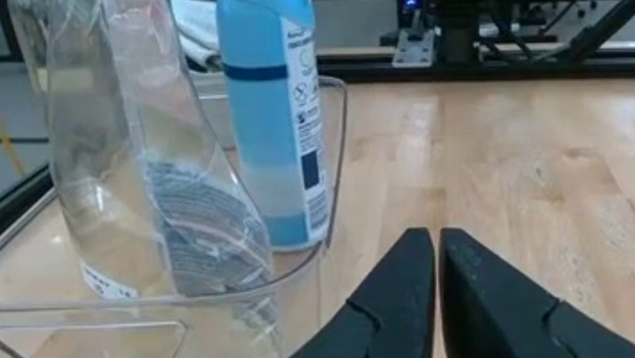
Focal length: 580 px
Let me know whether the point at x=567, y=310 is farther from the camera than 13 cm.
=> no
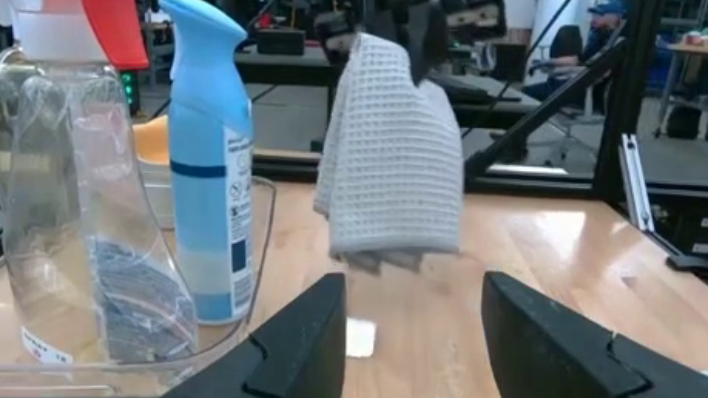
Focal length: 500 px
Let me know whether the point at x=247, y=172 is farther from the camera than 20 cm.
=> yes
